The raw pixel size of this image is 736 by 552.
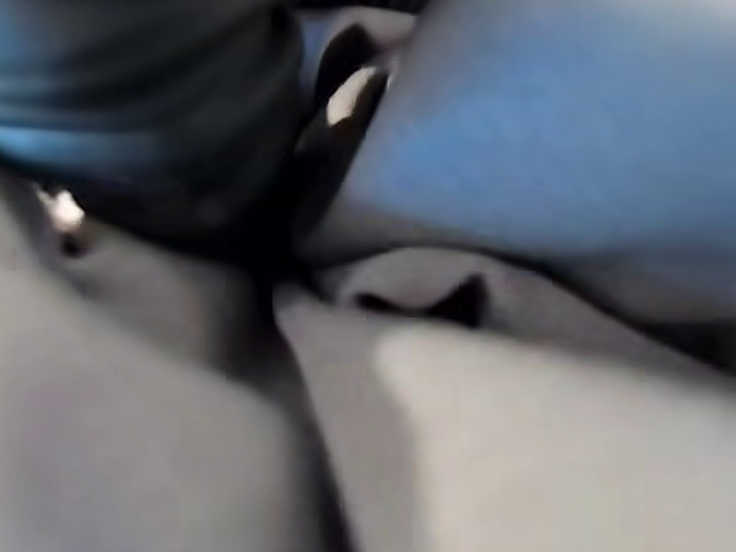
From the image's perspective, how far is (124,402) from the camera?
6.1cm

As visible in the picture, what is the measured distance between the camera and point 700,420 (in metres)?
0.058

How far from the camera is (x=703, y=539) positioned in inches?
1.88

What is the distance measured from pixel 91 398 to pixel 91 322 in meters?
0.013

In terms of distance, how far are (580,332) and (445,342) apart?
19 millimetres

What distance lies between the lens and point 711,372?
64 millimetres

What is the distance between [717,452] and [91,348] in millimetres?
80

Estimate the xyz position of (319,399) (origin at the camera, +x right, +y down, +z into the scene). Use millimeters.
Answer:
(-8, 19, 71)

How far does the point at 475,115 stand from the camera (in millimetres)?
66

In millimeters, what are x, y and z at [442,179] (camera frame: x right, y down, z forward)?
(11, -15, 71)

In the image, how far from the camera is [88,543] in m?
0.049

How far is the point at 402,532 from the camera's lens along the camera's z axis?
55 millimetres

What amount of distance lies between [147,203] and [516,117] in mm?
61

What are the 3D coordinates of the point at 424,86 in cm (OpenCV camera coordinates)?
(0.8, -2.9, 7.0)

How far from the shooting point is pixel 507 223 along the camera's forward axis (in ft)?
0.226

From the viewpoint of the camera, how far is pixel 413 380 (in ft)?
0.217

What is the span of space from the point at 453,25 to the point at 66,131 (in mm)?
61

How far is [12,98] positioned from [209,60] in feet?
0.093
